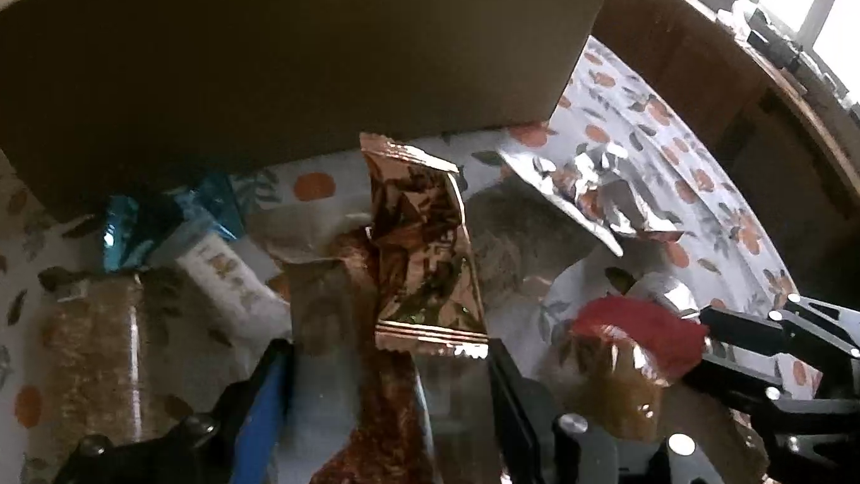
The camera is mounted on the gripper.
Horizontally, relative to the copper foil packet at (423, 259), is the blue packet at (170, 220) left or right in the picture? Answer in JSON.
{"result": "left"}
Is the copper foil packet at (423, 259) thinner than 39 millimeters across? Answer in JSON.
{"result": true}
